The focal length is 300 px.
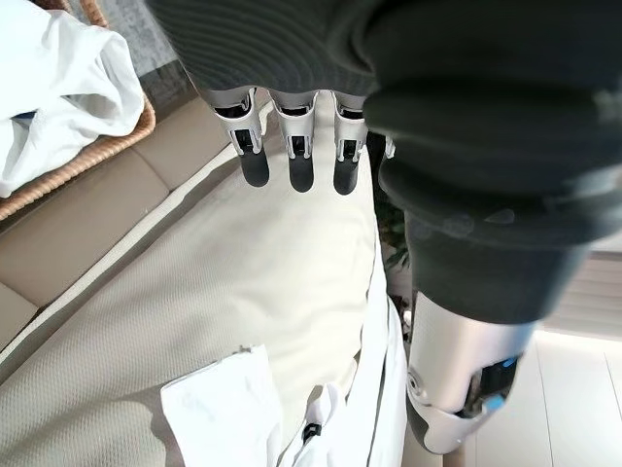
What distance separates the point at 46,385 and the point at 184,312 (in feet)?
0.424

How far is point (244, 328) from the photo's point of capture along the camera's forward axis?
0.355m

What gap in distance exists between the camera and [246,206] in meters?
0.457

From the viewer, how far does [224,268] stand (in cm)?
38.1

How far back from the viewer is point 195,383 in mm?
295

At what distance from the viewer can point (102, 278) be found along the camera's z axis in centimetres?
36.4

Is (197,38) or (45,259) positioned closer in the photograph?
(197,38)

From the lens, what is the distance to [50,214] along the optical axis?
0.345 metres

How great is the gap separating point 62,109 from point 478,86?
42.4cm

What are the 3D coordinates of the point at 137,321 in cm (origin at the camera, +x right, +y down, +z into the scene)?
(-19.0, 7.6, 31.6)

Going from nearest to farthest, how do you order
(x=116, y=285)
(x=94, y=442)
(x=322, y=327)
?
1. (x=94, y=442)
2. (x=116, y=285)
3. (x=322, y=327)

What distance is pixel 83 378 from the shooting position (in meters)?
0.280

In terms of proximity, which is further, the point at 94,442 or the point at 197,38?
the point at 94,442

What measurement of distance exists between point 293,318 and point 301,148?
0.309 m

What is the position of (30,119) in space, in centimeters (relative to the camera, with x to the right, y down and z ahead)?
(-29.3, -13.1, 30.3)

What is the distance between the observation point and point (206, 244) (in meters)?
0.401

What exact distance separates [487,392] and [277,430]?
14.33 inches

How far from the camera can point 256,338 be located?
1.184ft

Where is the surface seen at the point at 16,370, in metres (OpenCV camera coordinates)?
(-0.293, 0.118, 0.286)

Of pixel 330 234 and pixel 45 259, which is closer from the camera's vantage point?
pixel 45 259

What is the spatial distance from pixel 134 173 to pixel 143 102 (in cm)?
9.5

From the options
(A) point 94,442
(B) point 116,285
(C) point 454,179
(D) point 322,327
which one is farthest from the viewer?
(D) point 322,327
